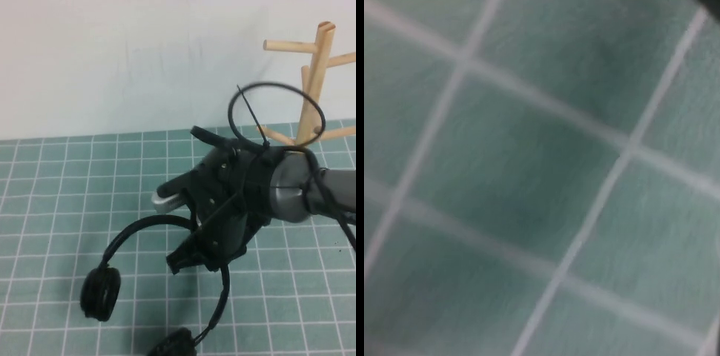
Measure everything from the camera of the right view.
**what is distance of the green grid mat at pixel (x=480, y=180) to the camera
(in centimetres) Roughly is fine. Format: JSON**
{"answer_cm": 15}

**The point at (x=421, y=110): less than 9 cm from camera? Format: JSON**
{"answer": false}

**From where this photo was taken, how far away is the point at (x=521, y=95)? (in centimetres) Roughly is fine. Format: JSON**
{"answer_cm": 15}

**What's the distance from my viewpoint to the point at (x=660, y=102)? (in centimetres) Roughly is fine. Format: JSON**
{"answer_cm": 15}

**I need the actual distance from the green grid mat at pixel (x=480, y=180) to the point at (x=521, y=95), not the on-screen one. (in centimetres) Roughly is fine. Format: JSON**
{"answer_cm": 2}

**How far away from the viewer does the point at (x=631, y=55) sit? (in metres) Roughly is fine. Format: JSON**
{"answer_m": 0.15}

